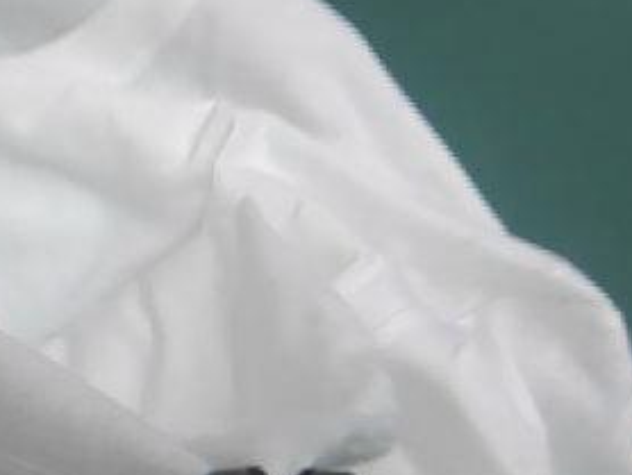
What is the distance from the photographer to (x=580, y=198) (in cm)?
36.0

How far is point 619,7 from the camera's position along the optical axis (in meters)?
0.390

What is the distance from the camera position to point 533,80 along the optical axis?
37.8 cm

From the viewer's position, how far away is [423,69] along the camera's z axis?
378 millimetres

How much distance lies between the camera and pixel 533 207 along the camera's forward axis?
1.174 ft

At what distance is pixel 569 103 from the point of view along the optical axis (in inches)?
14.74

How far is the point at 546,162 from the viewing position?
36.5 centimetres

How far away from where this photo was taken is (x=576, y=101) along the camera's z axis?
1.230ft
